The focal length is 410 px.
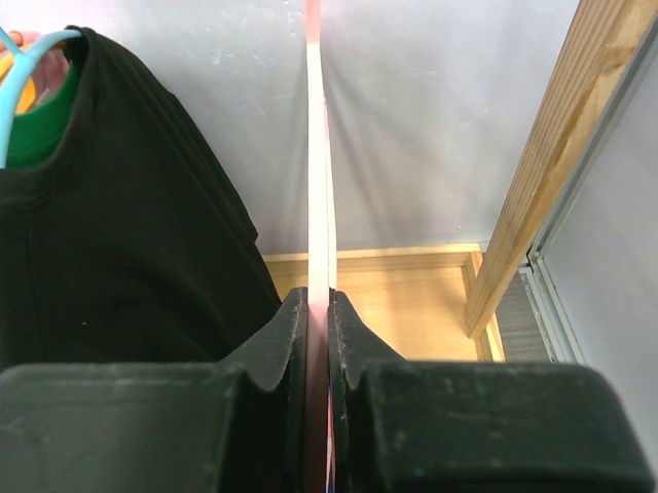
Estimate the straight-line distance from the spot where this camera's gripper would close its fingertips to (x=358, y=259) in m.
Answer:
0.509

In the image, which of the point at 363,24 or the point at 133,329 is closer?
the point at 133,329

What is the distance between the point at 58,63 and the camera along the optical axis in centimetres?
30.1

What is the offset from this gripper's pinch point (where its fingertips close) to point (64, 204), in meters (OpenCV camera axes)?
(-0.132, -0.042, 0.057)

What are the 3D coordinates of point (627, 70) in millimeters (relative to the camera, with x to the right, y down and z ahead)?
(322, -192, 423)

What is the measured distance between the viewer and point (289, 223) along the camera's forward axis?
2.124 feet

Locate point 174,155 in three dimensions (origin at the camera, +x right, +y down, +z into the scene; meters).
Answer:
(-0.140, -0.090, 0.378)

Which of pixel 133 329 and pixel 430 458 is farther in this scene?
pixel 133 329

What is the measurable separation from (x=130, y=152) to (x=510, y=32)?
382 millimetres

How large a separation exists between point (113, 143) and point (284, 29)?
0.217 metres

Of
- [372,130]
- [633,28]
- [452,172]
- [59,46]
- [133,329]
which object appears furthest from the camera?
[452,172]

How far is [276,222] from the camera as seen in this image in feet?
2.112

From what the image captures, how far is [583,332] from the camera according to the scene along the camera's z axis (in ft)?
1.917

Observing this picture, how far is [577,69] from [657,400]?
0.414 m

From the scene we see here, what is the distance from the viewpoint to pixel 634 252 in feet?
1.509

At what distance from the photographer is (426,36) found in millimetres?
408

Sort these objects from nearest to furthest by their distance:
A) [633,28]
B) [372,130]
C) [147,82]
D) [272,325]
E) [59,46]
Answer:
[272,325] → [633,28] → [59,46] → [147,82] → [372,130]

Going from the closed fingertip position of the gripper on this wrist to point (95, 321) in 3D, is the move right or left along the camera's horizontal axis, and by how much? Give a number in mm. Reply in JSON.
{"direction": "left", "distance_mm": 119}

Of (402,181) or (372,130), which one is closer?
(372,130)

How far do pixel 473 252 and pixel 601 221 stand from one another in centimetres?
17.3

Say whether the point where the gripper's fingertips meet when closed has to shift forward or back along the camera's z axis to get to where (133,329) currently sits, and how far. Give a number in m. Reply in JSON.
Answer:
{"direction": "forward", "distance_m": 0.105}

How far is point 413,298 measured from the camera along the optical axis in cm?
64.3

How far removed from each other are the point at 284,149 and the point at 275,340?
456 mm

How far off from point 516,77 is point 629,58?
10.20 inches

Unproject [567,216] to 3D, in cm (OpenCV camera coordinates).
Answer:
(36.2, -5.2, 59.5)

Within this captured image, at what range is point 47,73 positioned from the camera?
28.5 centimetres

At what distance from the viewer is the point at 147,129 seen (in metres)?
0.346
